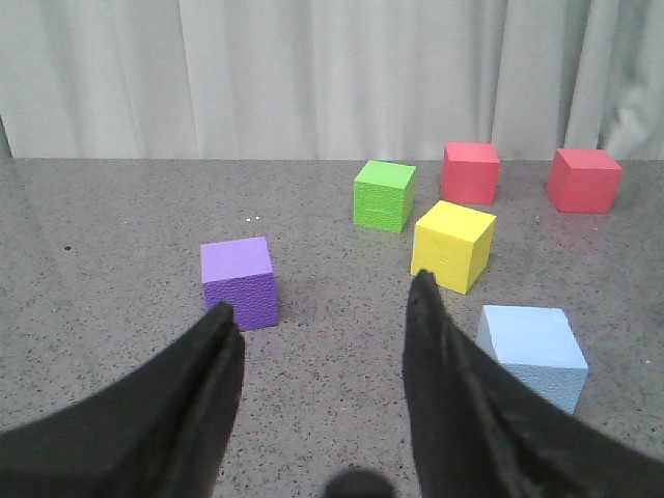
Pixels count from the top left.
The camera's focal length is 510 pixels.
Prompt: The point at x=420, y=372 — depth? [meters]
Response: The camera is 0.108 meters from the point at x=420, y=372.

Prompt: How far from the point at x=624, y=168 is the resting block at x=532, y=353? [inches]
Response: roughly 20.3 inches

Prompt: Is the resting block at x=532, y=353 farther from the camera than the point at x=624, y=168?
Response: Nope

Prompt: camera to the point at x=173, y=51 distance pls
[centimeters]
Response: 70.6 centimeters, roughly.

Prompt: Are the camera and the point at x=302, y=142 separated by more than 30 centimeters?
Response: Yep

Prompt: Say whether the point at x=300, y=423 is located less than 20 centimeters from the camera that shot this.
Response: Nope

